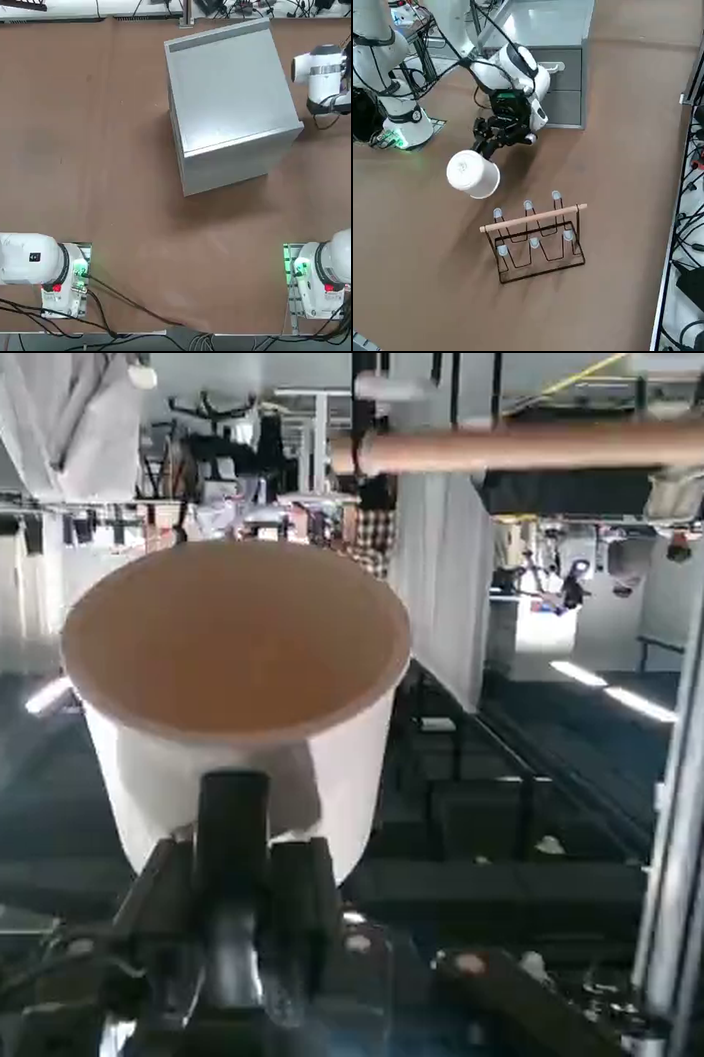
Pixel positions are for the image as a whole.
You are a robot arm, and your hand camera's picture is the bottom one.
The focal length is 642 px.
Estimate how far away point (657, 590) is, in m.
6.009
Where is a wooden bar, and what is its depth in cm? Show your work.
Position in the image: (575, 445)
Edges: (582, 423), (583, 468)
Span in the image = √((583 - 582)² + (468 - 423)²) = 45 px
Real span ≈ 1.4 cm
Distance from the camera = focal length · real span / span in the image = 642 · 1.4 / 45 = 20.0 cm
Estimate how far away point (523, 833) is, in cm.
497.8
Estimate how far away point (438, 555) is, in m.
6.036
